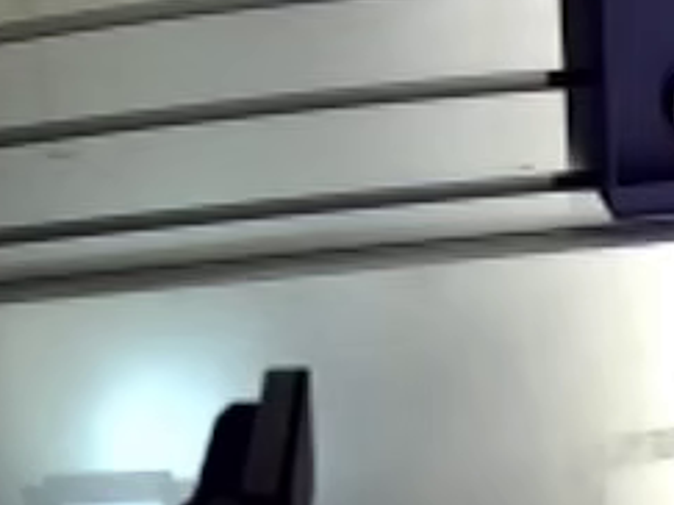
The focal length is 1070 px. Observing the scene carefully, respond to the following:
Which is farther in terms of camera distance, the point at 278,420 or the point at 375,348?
the point at 375,348

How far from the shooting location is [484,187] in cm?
50.1

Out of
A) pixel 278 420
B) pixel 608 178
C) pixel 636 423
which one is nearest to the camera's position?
pixel 278 420

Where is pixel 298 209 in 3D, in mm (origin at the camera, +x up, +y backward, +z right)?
(20, -506, -18)

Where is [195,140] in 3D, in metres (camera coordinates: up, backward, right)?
(0.052, -0.490, -0.066)

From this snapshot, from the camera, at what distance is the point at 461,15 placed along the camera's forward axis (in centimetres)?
46.4

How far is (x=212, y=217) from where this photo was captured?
1.668 feet

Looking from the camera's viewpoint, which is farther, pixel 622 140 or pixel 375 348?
pixel 375 348

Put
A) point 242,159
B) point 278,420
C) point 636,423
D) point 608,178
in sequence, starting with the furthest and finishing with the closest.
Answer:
point 636,423
point 242,159
point 608,178
point 278,420

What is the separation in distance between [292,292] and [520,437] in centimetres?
14.2

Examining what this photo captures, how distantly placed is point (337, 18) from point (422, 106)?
57mm

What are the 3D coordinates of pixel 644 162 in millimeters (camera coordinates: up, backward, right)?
(42, -481, 143)

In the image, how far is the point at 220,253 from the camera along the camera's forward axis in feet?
1.684

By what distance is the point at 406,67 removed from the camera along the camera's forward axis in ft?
1.556

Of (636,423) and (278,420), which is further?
(636,423)

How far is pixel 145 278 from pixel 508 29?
20.9 cm

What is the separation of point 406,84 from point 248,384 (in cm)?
16.7

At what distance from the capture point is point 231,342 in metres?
0.518

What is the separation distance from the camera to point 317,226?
1.664 feet

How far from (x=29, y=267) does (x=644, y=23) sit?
0.318 meters

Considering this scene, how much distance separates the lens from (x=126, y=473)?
21.69 inches

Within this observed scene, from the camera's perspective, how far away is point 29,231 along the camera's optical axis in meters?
0.515

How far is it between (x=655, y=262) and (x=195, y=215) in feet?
0.731
